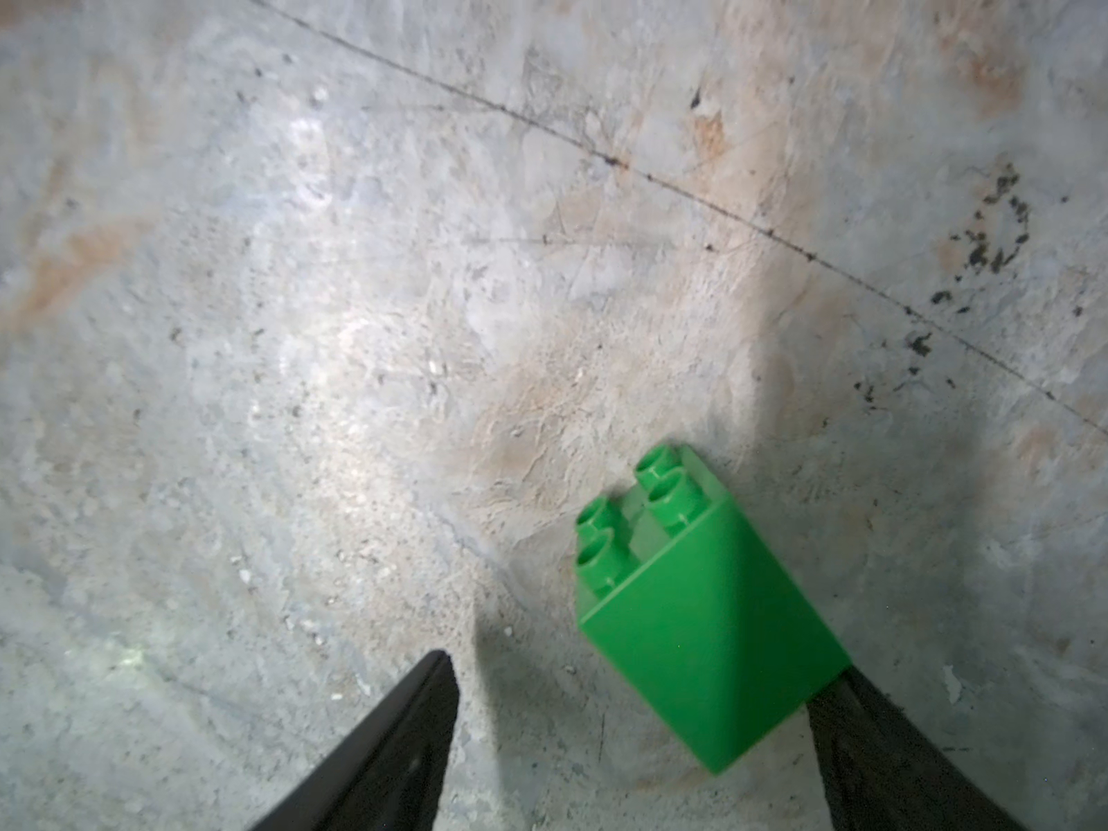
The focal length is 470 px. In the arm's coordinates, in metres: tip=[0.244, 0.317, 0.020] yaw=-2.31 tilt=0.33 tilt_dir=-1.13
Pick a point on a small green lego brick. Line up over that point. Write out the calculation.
Small green lego brick: pixel (694, 613)
Spot straight below the gripper: (615, 626)
Offset right in the image ≈ 0.010 m
Offset up in the image ≈ 0.021 m
Image right, in the arm's axes = (cos(yaw), sin(yaw)) = (cos(-2.31), sin(-2.31)) = (-0.674, -0.739)
Image up, in the arm's axes = (-sin(yaw), cos(yaw)) = (0.739, -0.674)
Move = offset right × image right + offset up × image up = 0.010 × (-0.674, -0.739) + 0.021 × (0.739, -0.674) = (0.009, -0.022) m
New position = tip + move = (0.244, 0.317) + (0.009, -0.022) = (0.253, 0.295) m
Length of the move = √(0.009² + (-0.022)²) = 0.024 m
Lined up to begin with (within 0.02 m)? 0.024 ≥ 0.02, so no
